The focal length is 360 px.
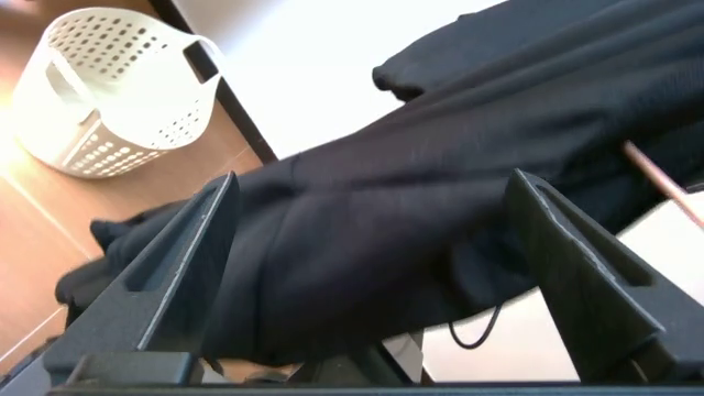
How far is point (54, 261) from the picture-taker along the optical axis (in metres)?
0.852

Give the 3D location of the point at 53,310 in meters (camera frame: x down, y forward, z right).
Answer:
(0.259, 0.815, -0.678)

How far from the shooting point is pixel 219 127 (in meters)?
1.461

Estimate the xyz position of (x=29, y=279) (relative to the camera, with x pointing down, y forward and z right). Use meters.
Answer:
(0.185, 0.803, -0.723)

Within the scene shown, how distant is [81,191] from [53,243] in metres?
0.158

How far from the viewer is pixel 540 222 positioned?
129 mm

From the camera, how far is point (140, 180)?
3.633 ft

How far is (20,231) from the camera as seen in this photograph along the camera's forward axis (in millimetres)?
820

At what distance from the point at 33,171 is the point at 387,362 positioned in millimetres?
987

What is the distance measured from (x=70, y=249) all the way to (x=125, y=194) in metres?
0.221

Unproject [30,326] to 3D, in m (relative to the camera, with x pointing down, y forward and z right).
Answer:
(0.280, 0.777, -0.697)

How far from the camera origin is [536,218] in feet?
0.418

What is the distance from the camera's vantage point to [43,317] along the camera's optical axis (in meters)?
0.800

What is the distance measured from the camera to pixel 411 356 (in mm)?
440

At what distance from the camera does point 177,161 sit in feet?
4.112
